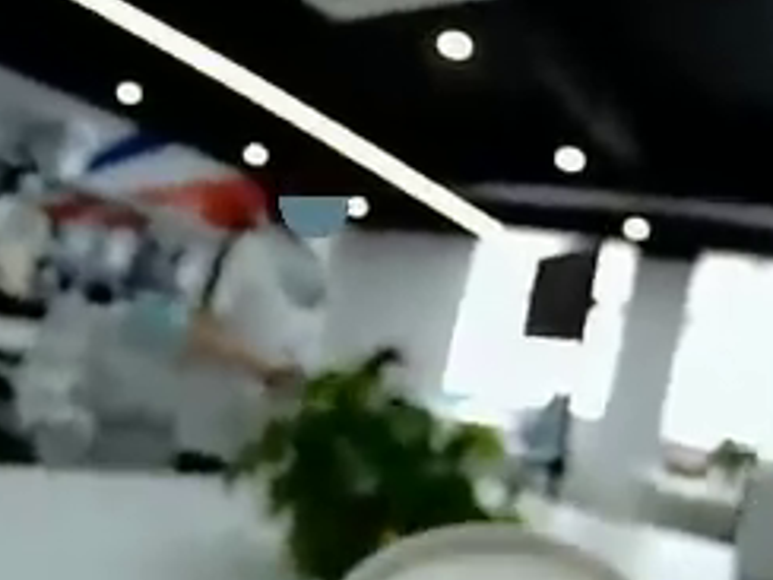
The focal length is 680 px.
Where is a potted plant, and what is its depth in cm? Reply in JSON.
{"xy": [356, 467], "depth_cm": 74.0}
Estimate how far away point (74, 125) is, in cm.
427.9
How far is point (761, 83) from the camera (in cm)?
302.7
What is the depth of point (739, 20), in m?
2.572
